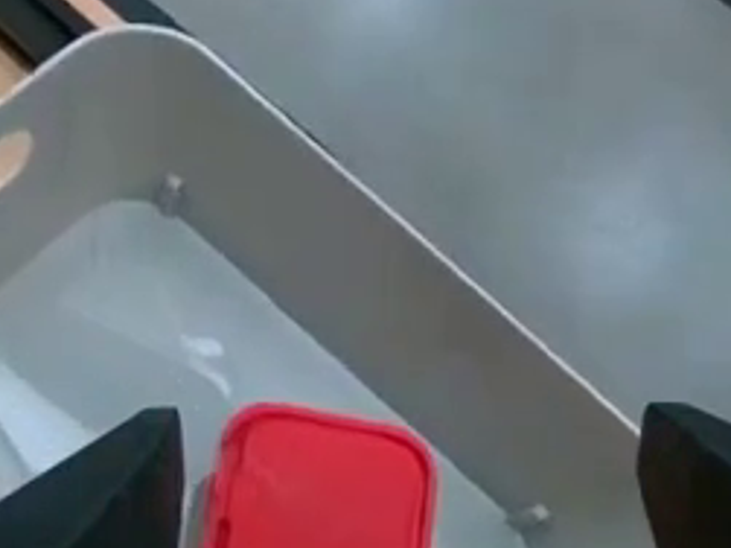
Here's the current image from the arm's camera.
What's the depth to the point at (656, 39) in m? -> Around 1.55 m.
How far off is the point at (50, 301) from whoever took this picture in m? -> Around 0.28 m.
depth of the point at (438, 115)
Report lengths in m. -> Around 1.39 m.
How much larger is the depth of the point at (272, 24) than that of the point at (74, 196) in m? -> Around 1.10 m.
Estimate the camera's range to the point at (700, 292). Report lengths in m. -> Around 1.39 m.
Depth of the point at (295, 27) from the viewer in m? -> Around 1.38 m.
